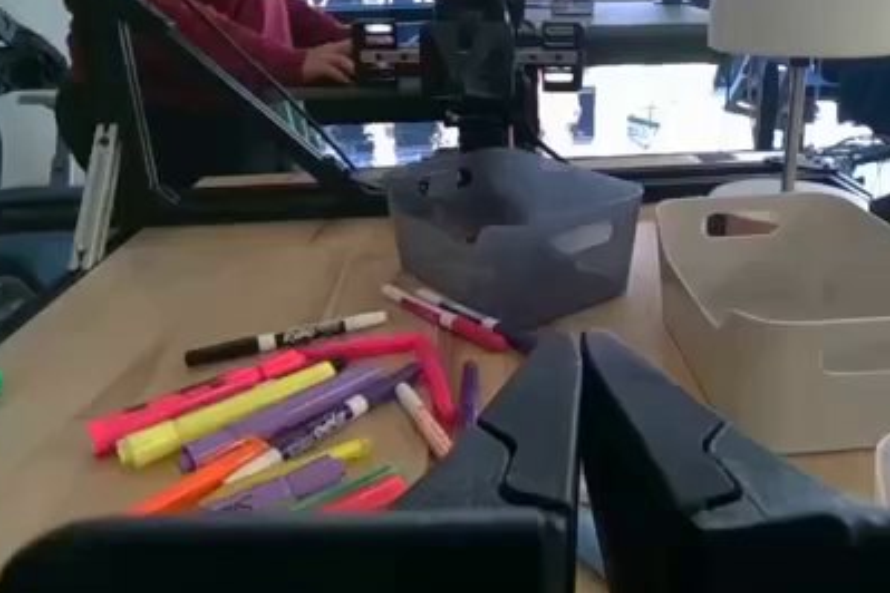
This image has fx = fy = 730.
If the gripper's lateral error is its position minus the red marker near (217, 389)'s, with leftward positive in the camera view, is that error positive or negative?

negative

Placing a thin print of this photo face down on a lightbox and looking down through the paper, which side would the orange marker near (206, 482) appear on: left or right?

right

